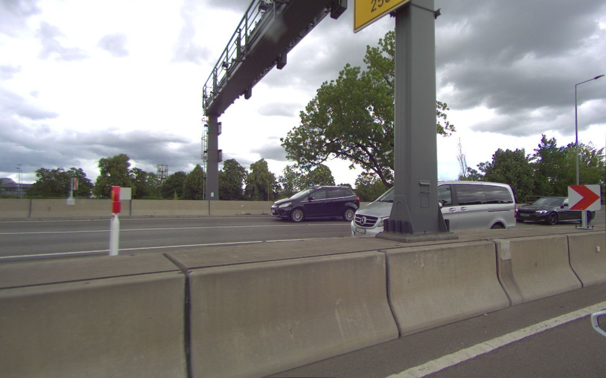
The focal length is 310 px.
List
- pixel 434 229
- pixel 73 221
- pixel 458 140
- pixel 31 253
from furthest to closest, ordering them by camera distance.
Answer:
pixel 458 140, pixel 73 221, pixel 31 253, pixel 434 229

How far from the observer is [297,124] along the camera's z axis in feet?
91.8

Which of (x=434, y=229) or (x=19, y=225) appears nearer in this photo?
(x=434, y=229)

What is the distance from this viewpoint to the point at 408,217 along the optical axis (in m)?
4.23

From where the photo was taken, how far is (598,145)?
34.8 metres

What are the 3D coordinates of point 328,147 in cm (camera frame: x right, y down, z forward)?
(211, -389, 2877)

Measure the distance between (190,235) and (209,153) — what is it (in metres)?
8.46

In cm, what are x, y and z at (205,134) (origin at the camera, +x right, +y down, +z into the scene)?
(-534, -296, 1667)

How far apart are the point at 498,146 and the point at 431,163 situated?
35.0 metres

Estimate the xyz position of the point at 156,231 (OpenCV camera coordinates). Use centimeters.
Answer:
(-474, 122, 989)

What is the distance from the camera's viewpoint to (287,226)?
11.8 metres

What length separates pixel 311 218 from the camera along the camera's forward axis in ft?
47.5

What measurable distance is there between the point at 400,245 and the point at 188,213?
518 inches

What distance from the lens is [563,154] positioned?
3153cm

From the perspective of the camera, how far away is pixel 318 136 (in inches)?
1131

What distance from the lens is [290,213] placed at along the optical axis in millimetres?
14765

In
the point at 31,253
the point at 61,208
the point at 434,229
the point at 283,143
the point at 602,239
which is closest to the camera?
the point at 434,229

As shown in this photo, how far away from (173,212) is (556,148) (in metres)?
36.0

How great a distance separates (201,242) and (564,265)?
7585mm

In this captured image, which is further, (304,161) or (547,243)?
(304,161)

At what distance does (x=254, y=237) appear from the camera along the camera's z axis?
29.5 ft

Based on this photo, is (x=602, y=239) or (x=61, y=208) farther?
(x=61, y=208)

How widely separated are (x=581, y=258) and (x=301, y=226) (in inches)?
314
